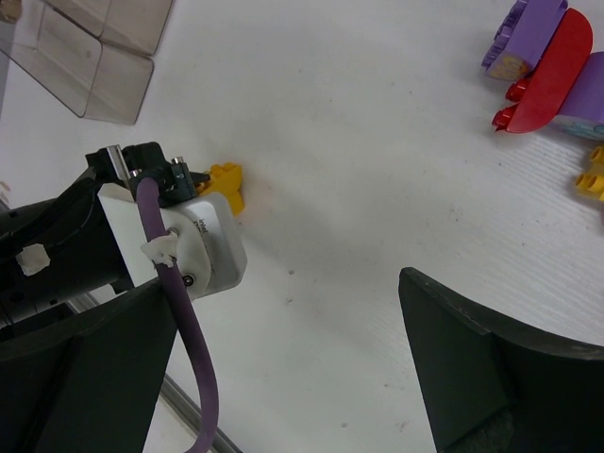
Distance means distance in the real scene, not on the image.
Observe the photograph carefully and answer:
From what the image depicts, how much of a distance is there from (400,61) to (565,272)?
0.184 metres

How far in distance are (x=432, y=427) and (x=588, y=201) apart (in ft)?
0.644

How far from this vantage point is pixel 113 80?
1.199 feet

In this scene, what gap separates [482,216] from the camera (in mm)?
260

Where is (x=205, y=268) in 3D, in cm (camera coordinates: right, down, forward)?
(-4.0, 1.6, 15.2)

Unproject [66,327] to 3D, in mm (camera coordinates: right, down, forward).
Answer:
(-57, 24, 89)

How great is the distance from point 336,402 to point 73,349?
29.5 cm

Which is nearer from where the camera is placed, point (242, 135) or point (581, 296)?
point (581, 296)

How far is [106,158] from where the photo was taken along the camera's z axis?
19.0 centimetres

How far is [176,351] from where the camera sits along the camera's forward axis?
0.427 meters

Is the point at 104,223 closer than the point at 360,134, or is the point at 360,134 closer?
the point at 104,223

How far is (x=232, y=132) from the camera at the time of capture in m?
0.354

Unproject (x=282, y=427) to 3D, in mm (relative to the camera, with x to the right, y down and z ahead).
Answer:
(-21, 195, 364)

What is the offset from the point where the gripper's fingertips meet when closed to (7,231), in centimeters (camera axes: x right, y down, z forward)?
(-14.0, -1.8, 3.1)

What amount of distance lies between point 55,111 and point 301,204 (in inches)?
15.28

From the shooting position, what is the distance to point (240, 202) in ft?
1.154

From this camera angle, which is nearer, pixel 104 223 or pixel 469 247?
pixel 104 223

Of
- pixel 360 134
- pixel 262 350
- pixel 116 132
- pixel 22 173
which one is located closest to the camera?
pixel 360 134

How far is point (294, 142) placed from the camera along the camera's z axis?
323 millimetres

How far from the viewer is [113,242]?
20.6 centimetres

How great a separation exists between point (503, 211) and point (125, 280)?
252 mm

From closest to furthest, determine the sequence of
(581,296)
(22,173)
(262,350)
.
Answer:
(581,296)
(262,350)
(22,173)

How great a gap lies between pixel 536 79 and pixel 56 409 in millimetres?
235

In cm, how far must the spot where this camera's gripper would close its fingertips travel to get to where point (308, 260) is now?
18.1

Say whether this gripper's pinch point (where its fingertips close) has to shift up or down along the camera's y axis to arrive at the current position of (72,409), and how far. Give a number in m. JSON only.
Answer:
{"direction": "down", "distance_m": 0.019}

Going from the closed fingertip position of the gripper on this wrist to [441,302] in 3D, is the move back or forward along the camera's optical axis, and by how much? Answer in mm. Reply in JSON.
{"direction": "back", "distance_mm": 45}

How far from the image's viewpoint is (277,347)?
35.6 centimetres
